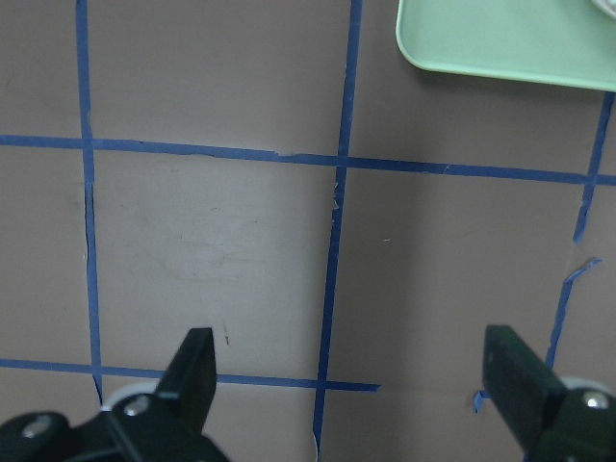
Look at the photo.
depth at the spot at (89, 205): 17.0 in
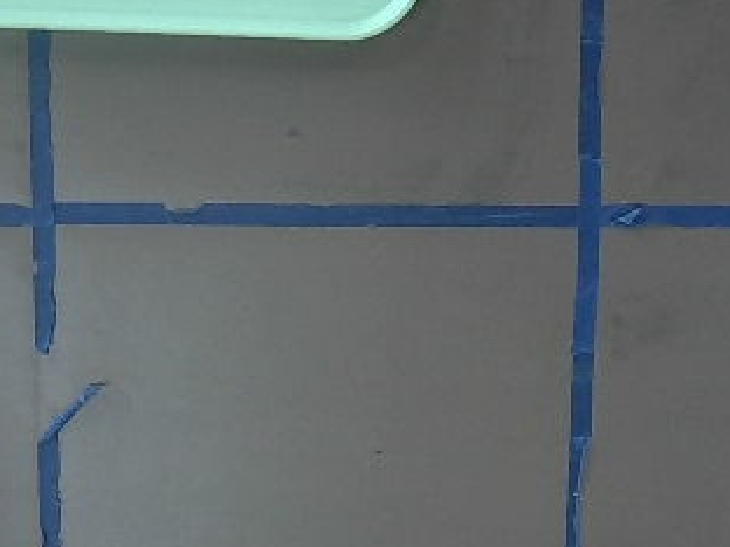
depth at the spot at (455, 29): 18.8 in
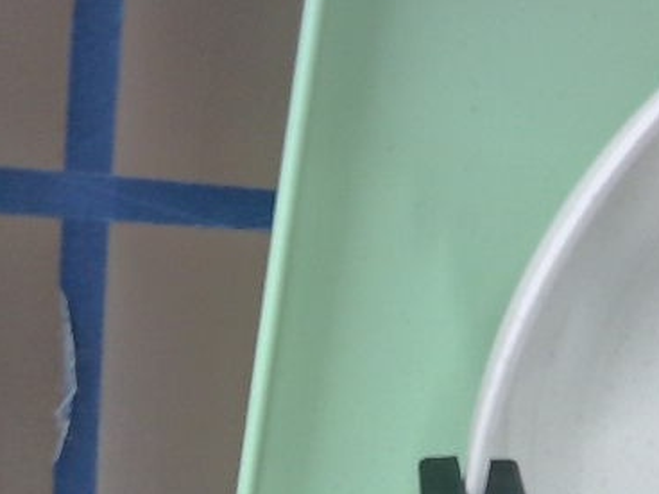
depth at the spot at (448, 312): 8.7 in
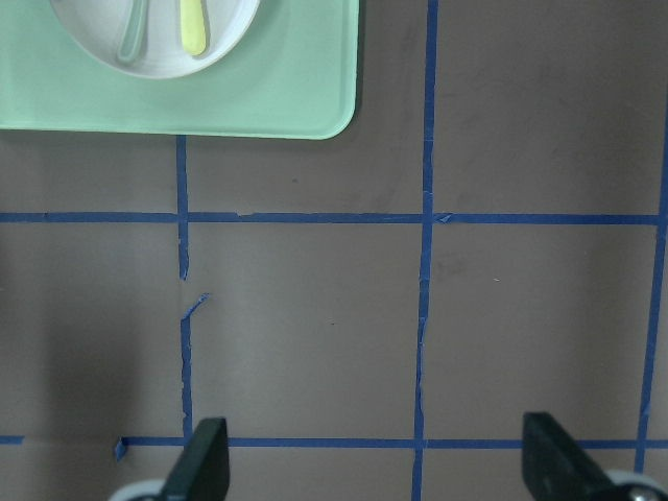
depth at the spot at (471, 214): 19.1 in
